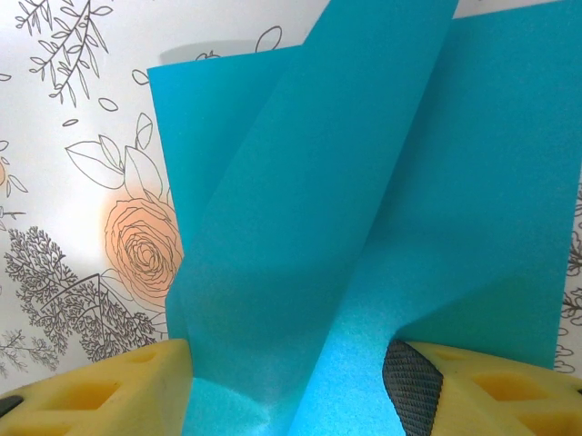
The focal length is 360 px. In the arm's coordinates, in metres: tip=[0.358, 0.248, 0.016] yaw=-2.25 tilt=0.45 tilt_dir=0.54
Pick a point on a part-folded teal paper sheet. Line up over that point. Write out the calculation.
Part-folded teal paper sheet: pixel (375, 174)
Where the gripper would land: (301, 347)
Error right in the picture ≈ 0.017 m
Error up in the picture ≈ 0.047 m
Picture right, in the arm's axes = (cos(yaw), sin(yaw)) = (cos(-2.25), sin(-2.25)) = (-0.628, -0.778)
Picture up, in the arm's axes = (-sin(yaw), cos(yaw)) = (0.778, -0.628)
Move = error right · picture right + error up · picture up = 0.017 · (-0.628, -0.778) + 0.047 · (0.778, -0.628) = (0.026, -0.043) m
New position = tip + move = (0.358, 0.248) + (0.026, -0.043) = (0.384, 0.205) m
Distance to move = √(0.026² + (-0.043)²) = 0.050 m
Lined up to begin with (within 0.02 m)? 0.050 ≥ 0.02, so no
